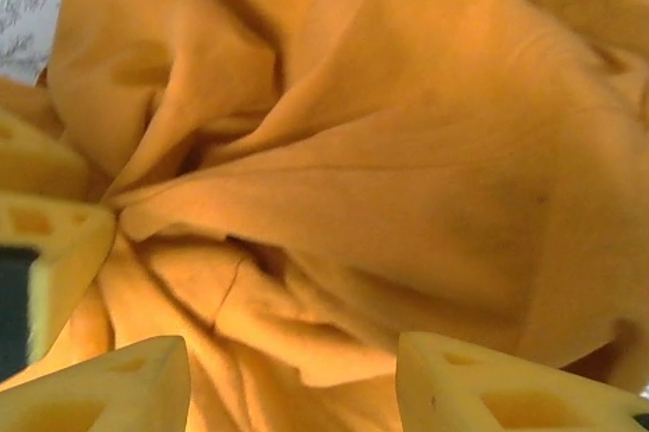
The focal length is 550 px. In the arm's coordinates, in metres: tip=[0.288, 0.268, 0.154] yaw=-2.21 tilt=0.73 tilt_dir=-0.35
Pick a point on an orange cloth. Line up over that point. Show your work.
Orange cloth: pixel (385, 81)
Going straight down, the gripper lands at: (346, 333)
Gap right in the image ≈ 0.016 m
Gap up in the image ≈ 0.073 m
Image right, in the arm's axes = (cos(yaw), sin(yaw)) = (cos(-2.21), sin(-2.21)) = (-0.597, -0.803)
Image up, in the arm's axes = (-sin(yaw), cos(yaw)) = (0.803, -0.597)
Move = gap right * image right + gap up * image up = 0.016 * (-0.597, -0.803) + 0.073 * (0.803, -0.597) = (0.049, -0.056) m
Target = tip + move = (0.288, 0.268) + (0.049, -0.056) = (0.337, 0.212) m
Distance to move = sqrt(0.049^2 + (-0.056)^2) = 0.074 m
Lined up before moving (within 0.02 m)? 0.074 >= 0.02, so no
